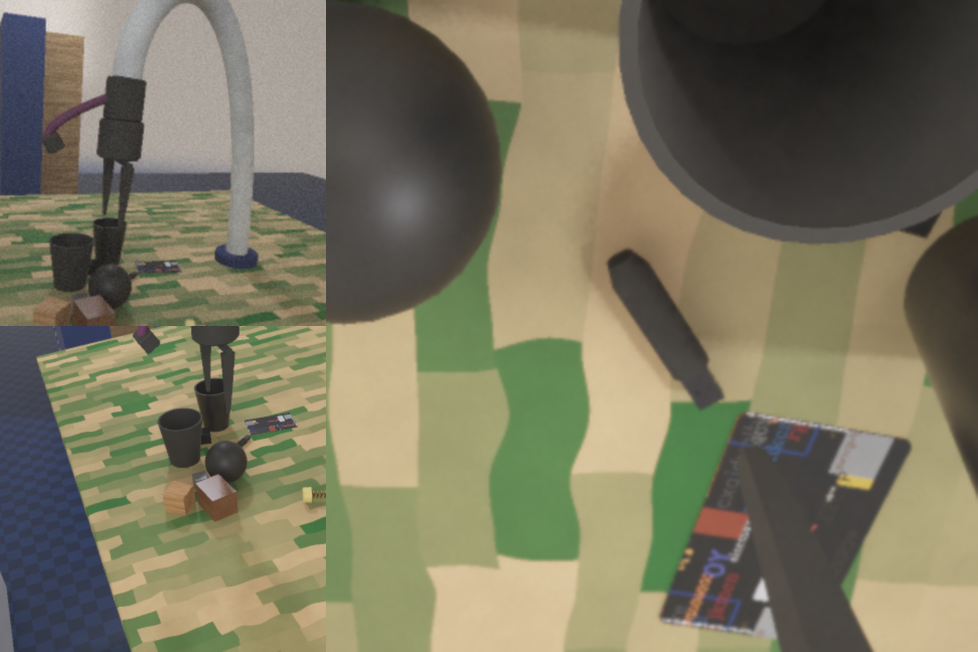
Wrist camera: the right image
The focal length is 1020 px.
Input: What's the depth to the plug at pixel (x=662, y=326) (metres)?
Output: around 0.268 metres
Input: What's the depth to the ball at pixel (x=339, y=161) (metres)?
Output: around 0.178 metres
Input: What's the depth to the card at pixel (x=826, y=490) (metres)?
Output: around 0.316 metres
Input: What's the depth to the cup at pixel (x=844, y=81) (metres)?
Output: around 0.215 metres
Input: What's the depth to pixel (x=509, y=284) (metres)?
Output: around 0.267 metres
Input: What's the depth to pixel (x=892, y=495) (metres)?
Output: around 0.322 metres
